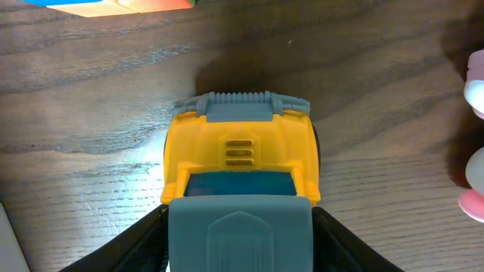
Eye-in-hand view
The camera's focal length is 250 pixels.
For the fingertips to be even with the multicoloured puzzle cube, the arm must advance 0.045 m.
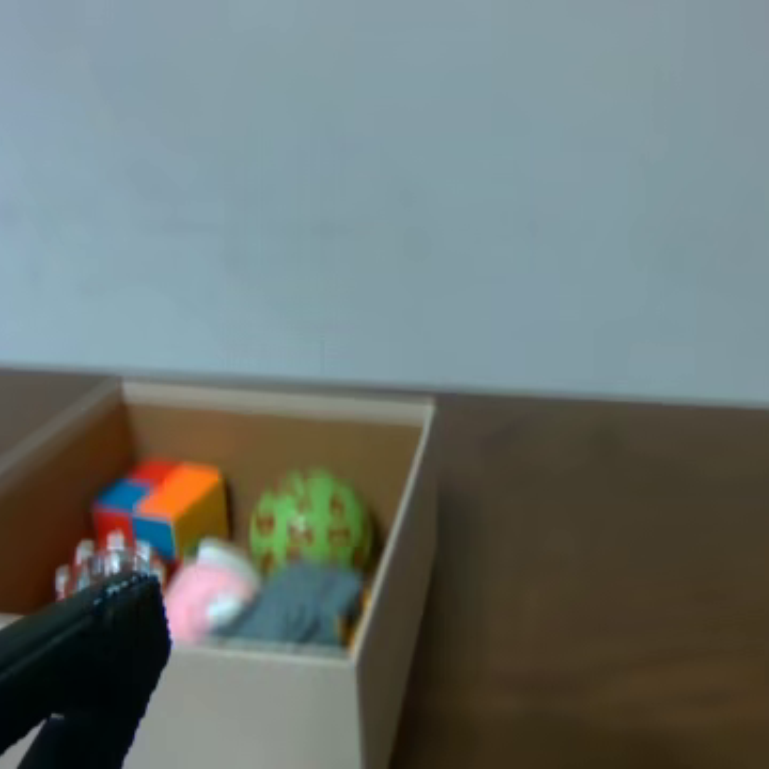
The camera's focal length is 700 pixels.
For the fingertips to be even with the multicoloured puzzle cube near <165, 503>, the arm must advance 0.230 m.
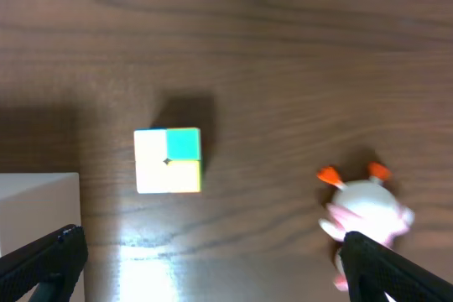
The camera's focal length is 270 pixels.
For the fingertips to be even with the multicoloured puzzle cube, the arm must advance 0.122 m.
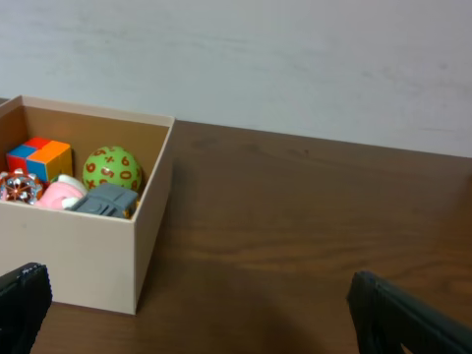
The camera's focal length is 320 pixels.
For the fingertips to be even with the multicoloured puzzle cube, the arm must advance 0.249 m.
